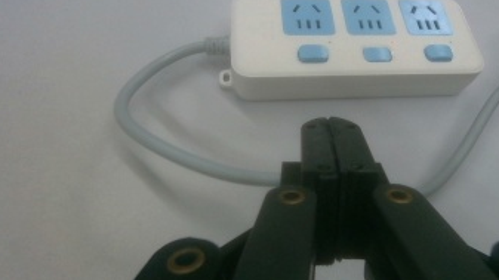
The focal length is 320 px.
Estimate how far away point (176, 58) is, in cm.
20.6
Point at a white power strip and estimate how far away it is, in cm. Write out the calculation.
Location: (323, 46)
Edge pixels: (231, 46), (476, 46)
Apparent size = 476 − 231 = 245 px
Real size ≈ 16.3 cm
Depth = focal length × real size / apparent size = 320 × 16.3 / 245 = 21.3 cm
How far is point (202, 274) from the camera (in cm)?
5.3
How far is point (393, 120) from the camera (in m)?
0.22
